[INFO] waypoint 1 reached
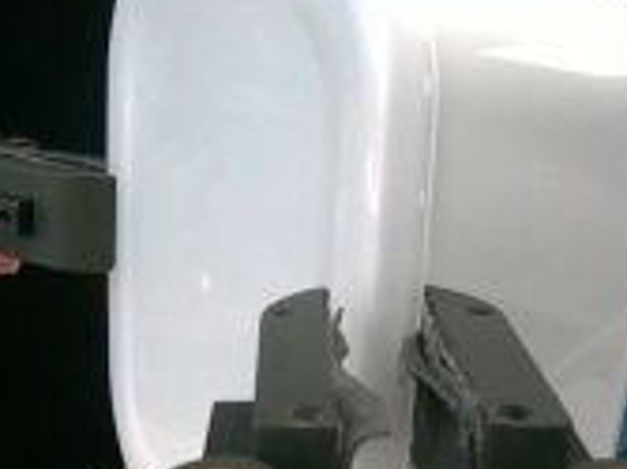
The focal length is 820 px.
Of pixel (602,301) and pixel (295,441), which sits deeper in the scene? Pixel (602,301)
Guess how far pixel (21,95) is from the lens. 116.7 centimetres
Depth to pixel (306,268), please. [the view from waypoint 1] 14.6 centimetres
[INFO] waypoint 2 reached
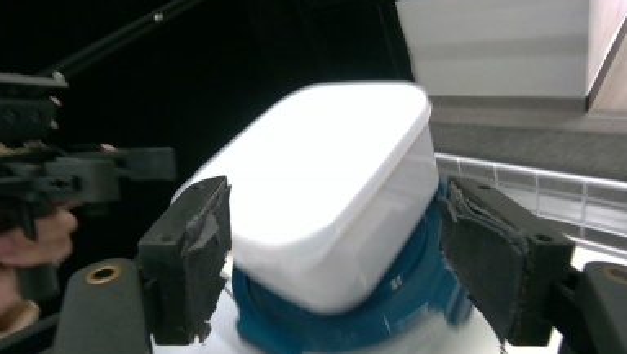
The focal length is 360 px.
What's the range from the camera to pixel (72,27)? 96.7 centimetres
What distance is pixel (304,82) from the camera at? 159.2 centimetres
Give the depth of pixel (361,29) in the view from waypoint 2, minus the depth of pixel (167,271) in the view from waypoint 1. 126.4 centimetres
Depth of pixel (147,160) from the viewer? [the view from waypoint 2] 26.3 centimetres
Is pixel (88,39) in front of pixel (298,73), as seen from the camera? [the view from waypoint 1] No
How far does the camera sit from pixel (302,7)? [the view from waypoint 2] 141.7 centimetres
